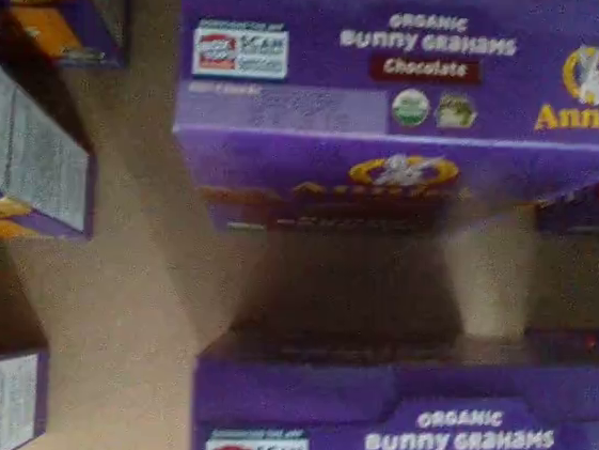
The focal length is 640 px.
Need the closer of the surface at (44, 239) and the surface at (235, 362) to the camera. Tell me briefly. the surface at (235, 362)
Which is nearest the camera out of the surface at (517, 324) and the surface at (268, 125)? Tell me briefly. That's the surface at (268, 125).
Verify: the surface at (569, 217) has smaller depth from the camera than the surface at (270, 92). No.
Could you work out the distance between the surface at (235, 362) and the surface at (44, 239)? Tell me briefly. approx 235 millimeters
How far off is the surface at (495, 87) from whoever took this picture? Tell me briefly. Its depth is about 177 millimeters.
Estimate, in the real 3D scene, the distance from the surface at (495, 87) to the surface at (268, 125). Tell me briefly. Around 64 millimeters.
